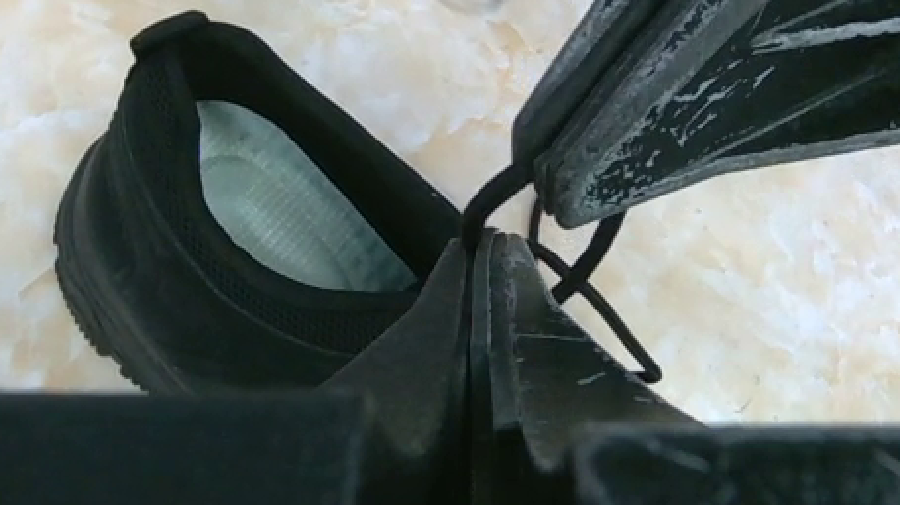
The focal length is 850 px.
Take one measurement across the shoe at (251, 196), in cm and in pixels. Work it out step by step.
Actual span ≈ 10.3 cm
Edge pixels: (115, 358), (331, 103)
Span in pixels = sqrt((331 - 115)^2 + (358 - 103)^2) = 334 px
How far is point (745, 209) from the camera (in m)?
0.40
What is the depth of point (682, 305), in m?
0.36
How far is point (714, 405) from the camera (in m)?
0.34
